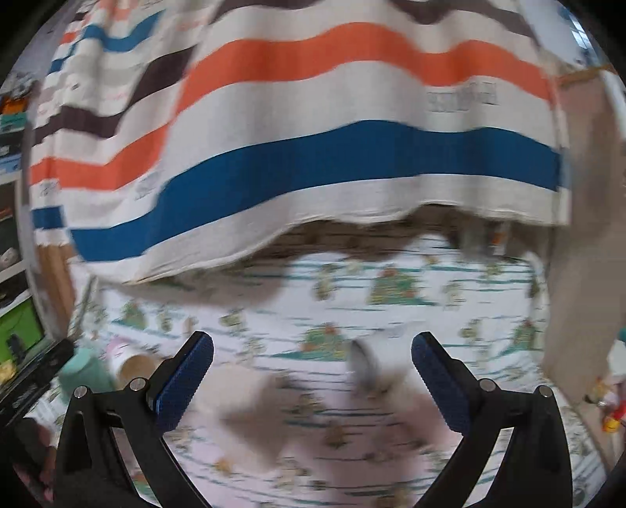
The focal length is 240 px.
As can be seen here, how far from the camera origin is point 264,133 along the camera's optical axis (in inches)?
9.03

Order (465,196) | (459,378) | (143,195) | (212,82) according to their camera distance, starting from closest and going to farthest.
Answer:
1. (459,378)
2. (212,82)
3. (465,196)
4. (143,195)

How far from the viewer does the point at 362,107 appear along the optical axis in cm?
21.0

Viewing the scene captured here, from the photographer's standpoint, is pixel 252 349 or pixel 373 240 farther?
pixel 373 240

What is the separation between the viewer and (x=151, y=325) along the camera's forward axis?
39.1 cm

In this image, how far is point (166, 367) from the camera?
7.4cm

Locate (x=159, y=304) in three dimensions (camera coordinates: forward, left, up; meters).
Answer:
(0.385, 0.293, -0.077)

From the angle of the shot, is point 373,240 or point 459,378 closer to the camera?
point 459,378

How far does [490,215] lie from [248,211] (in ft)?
0.961

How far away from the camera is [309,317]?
35.8 centimetres

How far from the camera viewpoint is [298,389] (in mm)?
292

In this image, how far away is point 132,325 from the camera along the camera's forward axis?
15.43 inches

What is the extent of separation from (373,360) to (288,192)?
0.218 meters

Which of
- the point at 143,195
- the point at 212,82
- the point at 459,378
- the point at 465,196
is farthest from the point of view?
the point at 143,195

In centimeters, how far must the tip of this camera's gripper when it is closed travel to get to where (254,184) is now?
17.2

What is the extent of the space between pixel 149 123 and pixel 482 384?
46.9 cm

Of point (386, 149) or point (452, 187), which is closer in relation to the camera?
point (386, 149)

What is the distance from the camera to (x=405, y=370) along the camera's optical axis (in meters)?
0.258

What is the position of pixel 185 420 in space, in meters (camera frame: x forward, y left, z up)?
(0.221, 0.159, -0.195)

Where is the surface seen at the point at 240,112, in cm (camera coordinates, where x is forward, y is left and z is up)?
(20.4, 7.5, 15.6)

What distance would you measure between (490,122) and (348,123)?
18.7cm

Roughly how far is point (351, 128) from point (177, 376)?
0.846ft

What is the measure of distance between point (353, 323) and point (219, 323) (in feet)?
0.728

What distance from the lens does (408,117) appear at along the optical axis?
0.227 metres

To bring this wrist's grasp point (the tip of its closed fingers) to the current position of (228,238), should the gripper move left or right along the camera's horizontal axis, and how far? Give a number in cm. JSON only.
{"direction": "left", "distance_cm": 8.9}

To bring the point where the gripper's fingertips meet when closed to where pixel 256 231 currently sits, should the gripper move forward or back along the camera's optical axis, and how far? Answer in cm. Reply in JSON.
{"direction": "forward", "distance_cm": 12.3}

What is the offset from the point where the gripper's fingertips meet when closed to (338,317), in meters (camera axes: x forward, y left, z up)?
(0.222, -0.037, -0.044)
